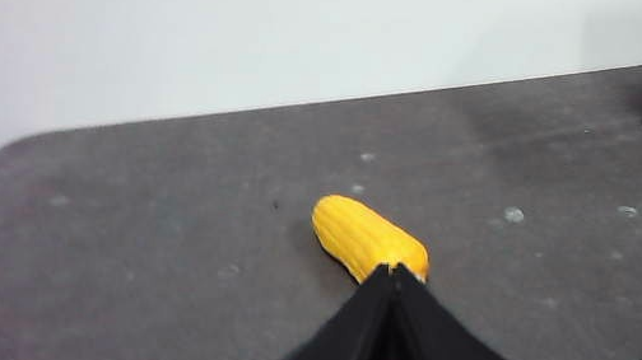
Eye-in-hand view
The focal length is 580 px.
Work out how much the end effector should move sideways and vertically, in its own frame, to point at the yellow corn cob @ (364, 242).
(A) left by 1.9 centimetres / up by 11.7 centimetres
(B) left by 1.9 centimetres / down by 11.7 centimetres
(B) left by 1.9 centimetres / down by 11.7 centimetres

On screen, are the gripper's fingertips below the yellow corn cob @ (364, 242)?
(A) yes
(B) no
(A) yes

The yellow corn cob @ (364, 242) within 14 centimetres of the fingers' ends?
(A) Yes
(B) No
(B) No

